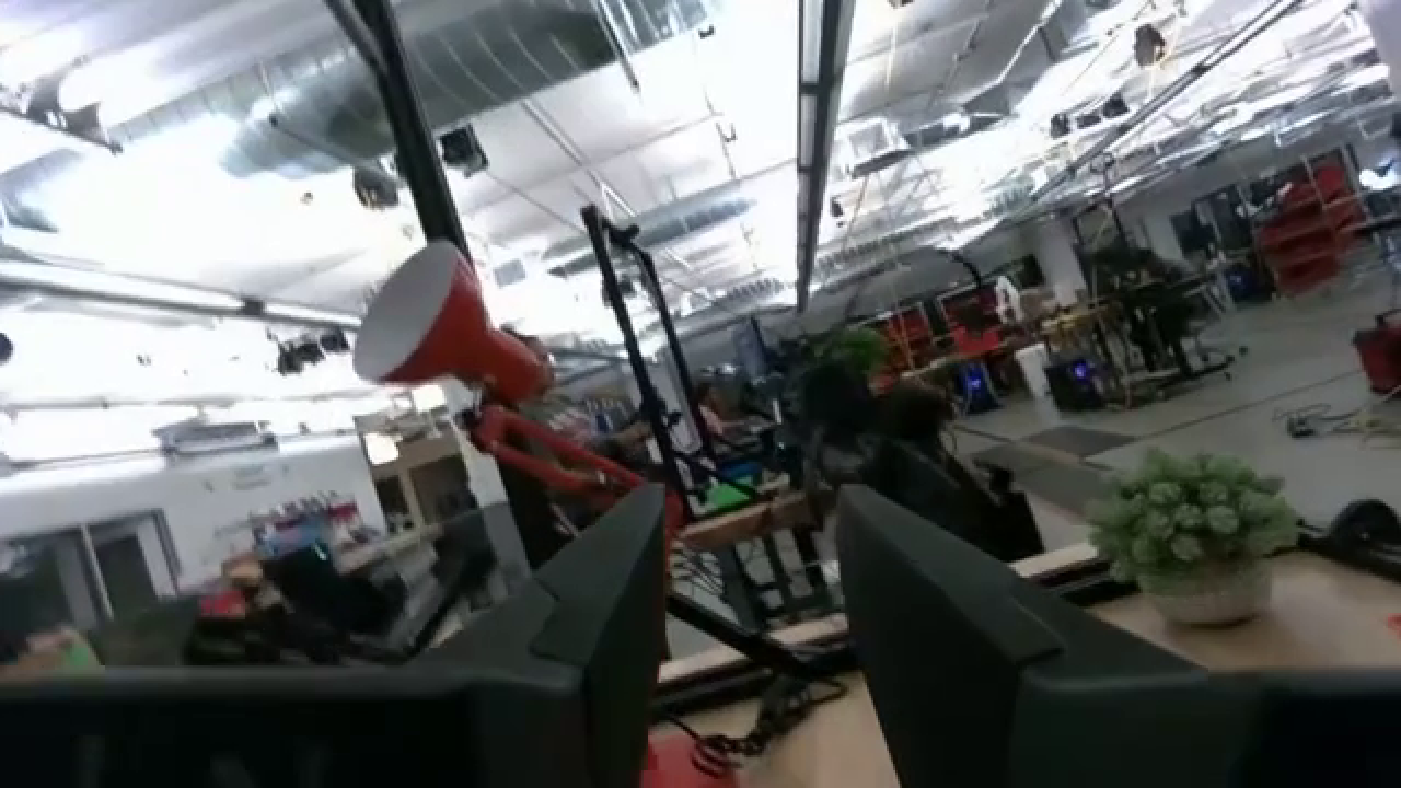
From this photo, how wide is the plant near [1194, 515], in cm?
9.1
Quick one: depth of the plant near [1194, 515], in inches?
22.0
